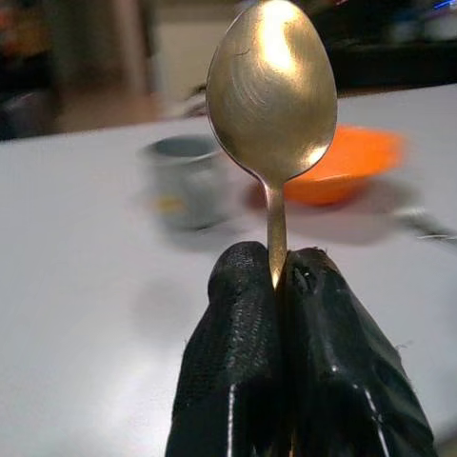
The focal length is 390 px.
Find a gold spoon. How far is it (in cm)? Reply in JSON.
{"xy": [270, 106], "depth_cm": 12.0}
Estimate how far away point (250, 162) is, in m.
0.120
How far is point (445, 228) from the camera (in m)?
0.401
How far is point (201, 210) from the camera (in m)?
0.394
